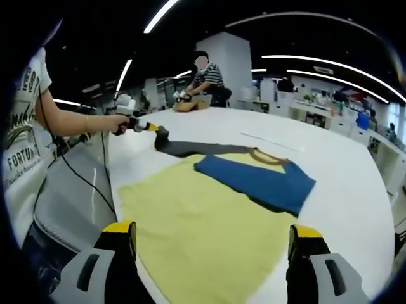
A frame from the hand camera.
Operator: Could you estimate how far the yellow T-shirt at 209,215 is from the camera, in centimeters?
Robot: The depth is 23.2 cm.
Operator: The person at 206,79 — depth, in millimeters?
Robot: 1460 mm, roughly.
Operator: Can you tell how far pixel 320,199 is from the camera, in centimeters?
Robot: 22.2 cm, roughly.
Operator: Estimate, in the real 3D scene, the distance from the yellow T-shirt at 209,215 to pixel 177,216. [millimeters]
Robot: Roughly 59 mm in a straight line.
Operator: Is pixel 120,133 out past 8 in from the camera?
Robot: Yes.
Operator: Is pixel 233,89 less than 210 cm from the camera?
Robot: No.
